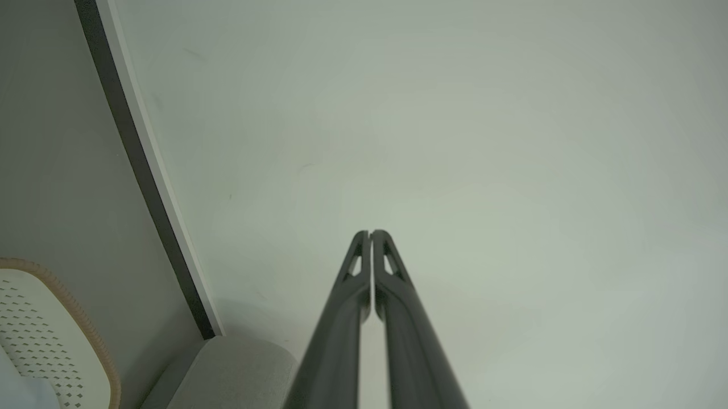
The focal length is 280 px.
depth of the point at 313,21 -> The photo places the point at 313,21 at a depth of 462mm.
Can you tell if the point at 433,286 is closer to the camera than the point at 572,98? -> no
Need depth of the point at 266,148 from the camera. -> The point at 266,148 lies at roughly 562mm from the camera.
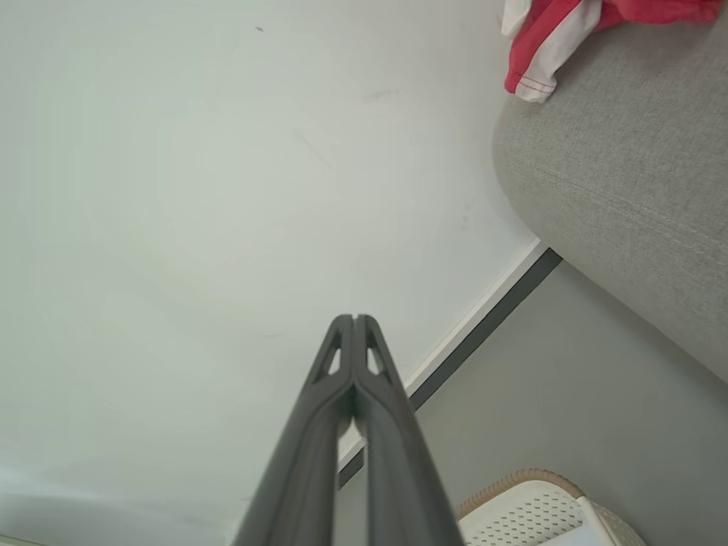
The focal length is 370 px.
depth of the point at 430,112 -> The photo places the point at 430,112 at a depth of 535mm.
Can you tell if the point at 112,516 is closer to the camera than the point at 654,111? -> no
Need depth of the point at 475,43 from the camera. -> The point at 475,43 lies at roughly 504mm from the camera.
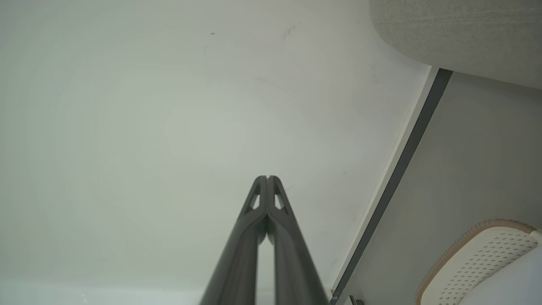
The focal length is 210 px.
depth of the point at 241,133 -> The photo places the point at 241,133 at a depth of 564mm.
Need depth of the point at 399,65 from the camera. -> The point at 399,65 lies at roughly 494mm from the camera.
